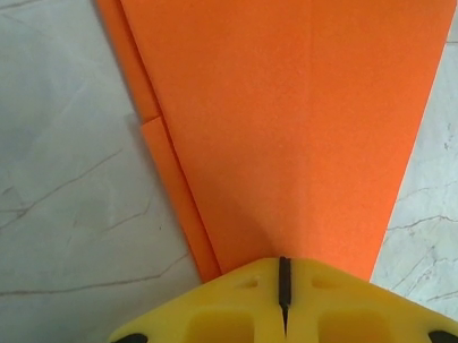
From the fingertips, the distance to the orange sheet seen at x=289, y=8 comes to 6 cm.
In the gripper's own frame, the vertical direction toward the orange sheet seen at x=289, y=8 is up.
